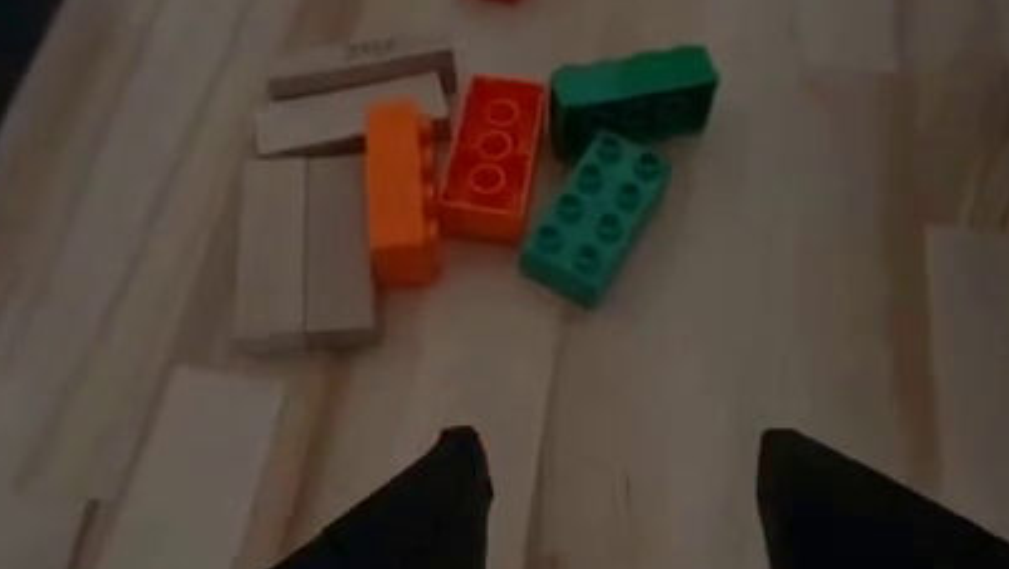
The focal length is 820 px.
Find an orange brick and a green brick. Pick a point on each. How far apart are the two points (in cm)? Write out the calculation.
Orange brick: pixel (403, 227), depth ≈ 28.4 cm
Green brick: pixel (587, 227), depth ≈ 30.0 cm
Offset across the image ≈ 6.5 cm
Depth offset = 30.0 − 28.4 = 1.6 cm
Total distance = √(offset across the image² + depth offset²) = √(6.5² + 1.6²) = 6.7 cm
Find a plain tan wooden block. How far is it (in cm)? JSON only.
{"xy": [308, 127], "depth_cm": 32.1}
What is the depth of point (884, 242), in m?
0.324
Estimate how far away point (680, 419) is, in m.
0.290
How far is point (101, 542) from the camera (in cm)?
26.5
